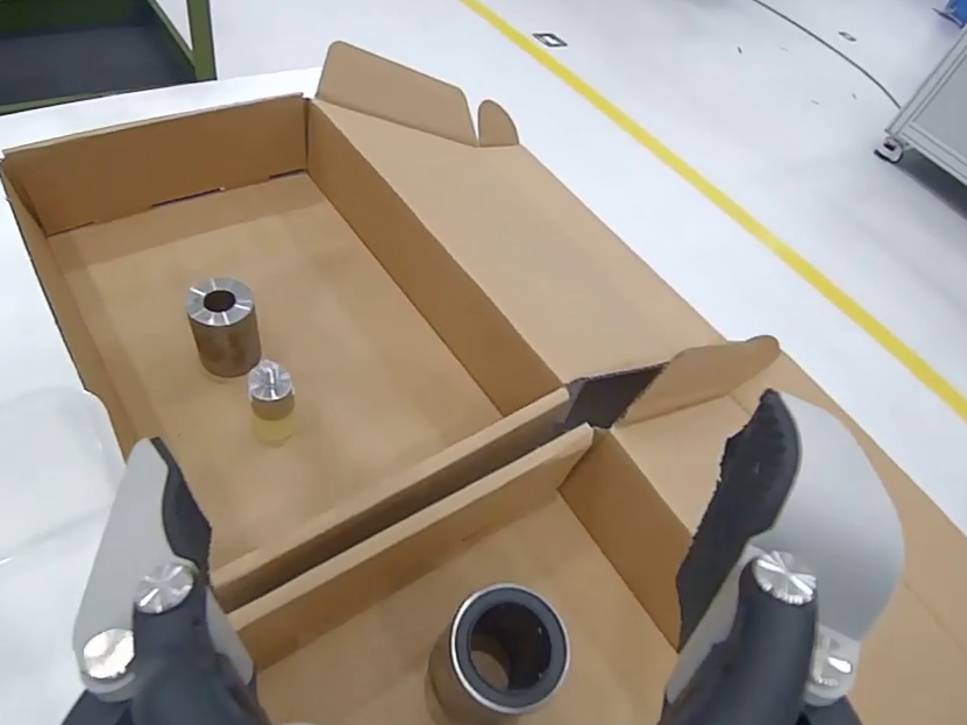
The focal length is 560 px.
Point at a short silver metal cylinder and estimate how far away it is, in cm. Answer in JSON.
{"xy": [220, 305], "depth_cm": 33.4}
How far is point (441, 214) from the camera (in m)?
0.395
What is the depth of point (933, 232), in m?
2.105
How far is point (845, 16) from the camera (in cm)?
390.4
